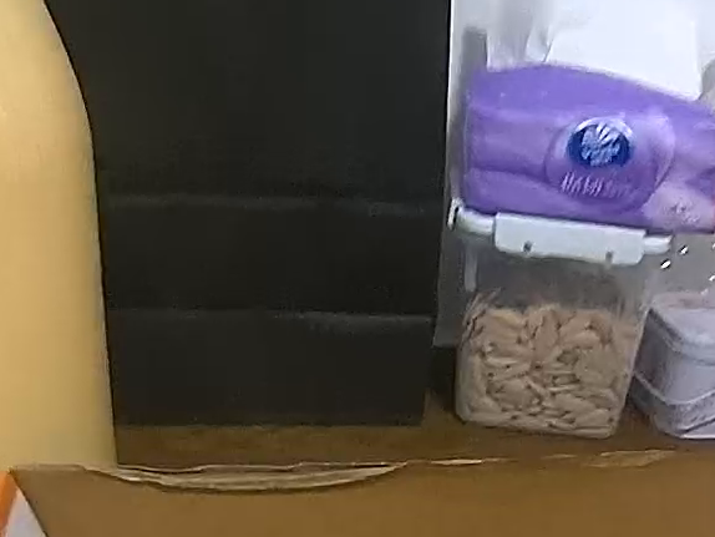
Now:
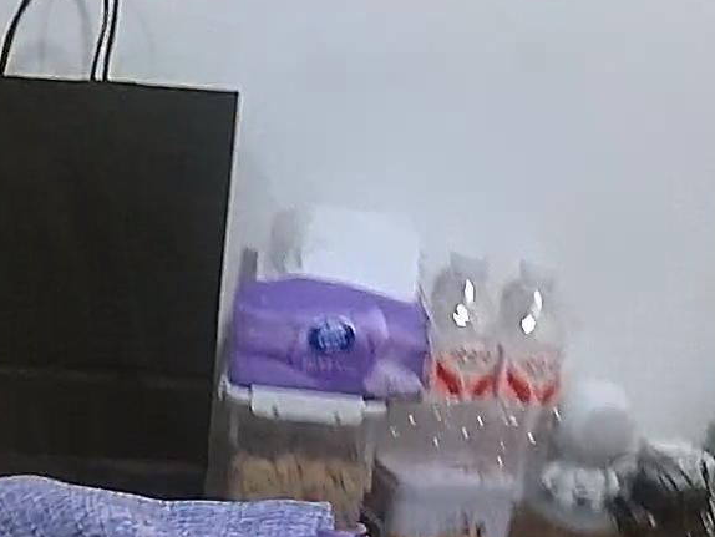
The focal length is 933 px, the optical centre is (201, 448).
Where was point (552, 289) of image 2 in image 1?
out of view
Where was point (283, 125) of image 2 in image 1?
out of view
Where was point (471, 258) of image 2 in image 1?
out of view
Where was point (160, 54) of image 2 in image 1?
out of view
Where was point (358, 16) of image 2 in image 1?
out of view
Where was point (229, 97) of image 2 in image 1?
out of view
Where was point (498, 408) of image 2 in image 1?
out of view
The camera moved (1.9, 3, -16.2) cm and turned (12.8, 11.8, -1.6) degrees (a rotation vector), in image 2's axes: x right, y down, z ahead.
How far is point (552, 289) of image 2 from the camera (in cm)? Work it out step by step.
In image 1: out of view, so can't triangulate
Depth ≈ 75.3 cm
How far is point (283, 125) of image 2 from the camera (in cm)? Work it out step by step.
In image 1: out of view, so can't triangulate
Depth ≈ 70.8 cm
